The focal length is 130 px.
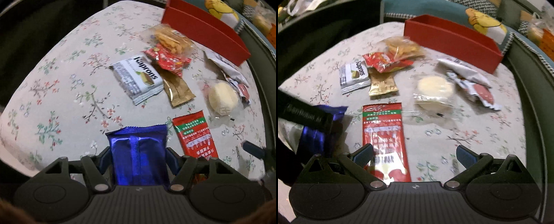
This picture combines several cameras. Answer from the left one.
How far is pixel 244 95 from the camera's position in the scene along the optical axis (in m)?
0.22

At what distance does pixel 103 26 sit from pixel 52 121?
0.824 ft

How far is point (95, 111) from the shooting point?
17.6 centimetres

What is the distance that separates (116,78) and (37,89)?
142 millimetres

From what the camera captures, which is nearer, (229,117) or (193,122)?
(193,122)

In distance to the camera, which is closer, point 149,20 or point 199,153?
point 199,153

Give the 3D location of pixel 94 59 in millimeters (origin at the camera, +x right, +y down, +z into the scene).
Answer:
(-80, -110, 205)

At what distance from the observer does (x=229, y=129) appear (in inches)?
8.21

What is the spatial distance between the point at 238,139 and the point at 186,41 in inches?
9.15

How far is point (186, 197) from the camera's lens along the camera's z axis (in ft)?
0.17

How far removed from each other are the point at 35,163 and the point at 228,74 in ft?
1.37

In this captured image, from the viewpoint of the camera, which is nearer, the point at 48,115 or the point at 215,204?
the point at 215,204

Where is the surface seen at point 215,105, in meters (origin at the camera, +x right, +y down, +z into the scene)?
(0.134, -0.025, 0.197)

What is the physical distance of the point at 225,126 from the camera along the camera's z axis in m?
0.21

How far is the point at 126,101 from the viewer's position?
0.19 metres

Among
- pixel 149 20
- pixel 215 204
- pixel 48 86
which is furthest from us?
pixel 149 20

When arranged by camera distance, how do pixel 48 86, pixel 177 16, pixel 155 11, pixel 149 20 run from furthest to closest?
pixel 155 11 > pixel 149 20 > pixel 177 16 > pixel 48 86

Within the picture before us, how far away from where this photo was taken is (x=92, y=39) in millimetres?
222

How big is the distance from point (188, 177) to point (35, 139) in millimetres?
193

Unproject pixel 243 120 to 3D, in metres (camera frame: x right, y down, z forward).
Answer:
(0.242, 0.000, 0.227)

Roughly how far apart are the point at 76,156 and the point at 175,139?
5.54 inches

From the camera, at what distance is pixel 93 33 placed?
23.0 cm

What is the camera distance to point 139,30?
0.26 meters
